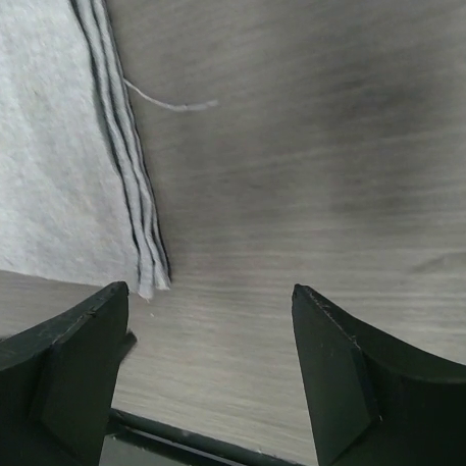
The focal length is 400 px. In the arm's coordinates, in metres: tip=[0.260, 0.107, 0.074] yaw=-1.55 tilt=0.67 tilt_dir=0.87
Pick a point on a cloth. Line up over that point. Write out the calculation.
Cloth: at (11, 122)
Spot straight below the gripper: (274, 234)
Error right in the image ~ -0.183 m
Error up in the image ~ 0.039 m
Image right, in the arm's axes = (cos(yaw), sin(yaw)) = (cos(-1.55), sin(-1.55)) = (0.021, -1.000)
Image up, in the arm's axes = (-sin(yaw), cos(yaw)) = (1.000, 0.021)
Move = error right * image right + error up * image up = -0.183 * (0.021, -1.000) + 0.039 * (1.000, 0.021) = (0.035, 0.184) m
New position = tip + move = (0.260, 0.107) + (0.035, 0.184) = (0.295, 0.291) m
Length of the move = sqrt(0.035**2 + 0.184**2) = 0.187 m
Lined up before moving (within 0.02 m)? 0.187 >= 0.02, so no
